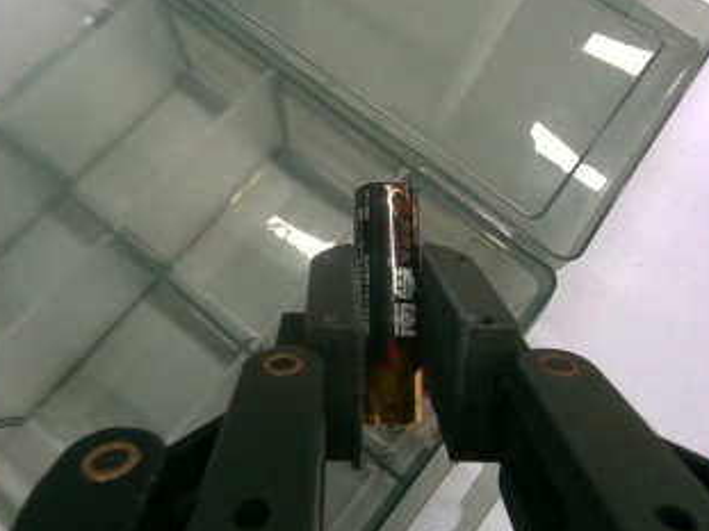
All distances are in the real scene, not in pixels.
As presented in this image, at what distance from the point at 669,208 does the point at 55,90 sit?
20.4cm

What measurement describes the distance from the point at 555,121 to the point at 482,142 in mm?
29

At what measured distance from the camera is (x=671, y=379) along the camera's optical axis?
0.534 ft

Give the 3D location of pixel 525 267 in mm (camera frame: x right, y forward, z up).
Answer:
(46, 136, -1)

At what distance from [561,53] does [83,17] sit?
7.39 inches

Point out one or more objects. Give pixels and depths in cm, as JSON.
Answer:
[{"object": "cylindrical black-and-copper battery", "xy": [390, 301], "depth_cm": 9.3}]

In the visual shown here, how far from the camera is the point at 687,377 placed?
0.16 m

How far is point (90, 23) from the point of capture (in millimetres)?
191

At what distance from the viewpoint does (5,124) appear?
0.13 meters

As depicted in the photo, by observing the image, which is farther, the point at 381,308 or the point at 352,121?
the point at 352,121

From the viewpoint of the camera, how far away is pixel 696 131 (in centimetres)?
18.5

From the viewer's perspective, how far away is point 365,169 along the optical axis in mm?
177

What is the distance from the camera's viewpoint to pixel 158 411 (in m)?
0.15

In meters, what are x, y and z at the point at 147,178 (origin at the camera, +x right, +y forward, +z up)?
(-0.074, 0.174, 0.031)

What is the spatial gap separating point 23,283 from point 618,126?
0.22 metres

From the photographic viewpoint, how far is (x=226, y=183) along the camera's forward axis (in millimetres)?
160

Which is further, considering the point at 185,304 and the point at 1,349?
the point at 185,304

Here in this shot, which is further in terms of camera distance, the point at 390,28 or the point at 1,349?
the point at 390,28
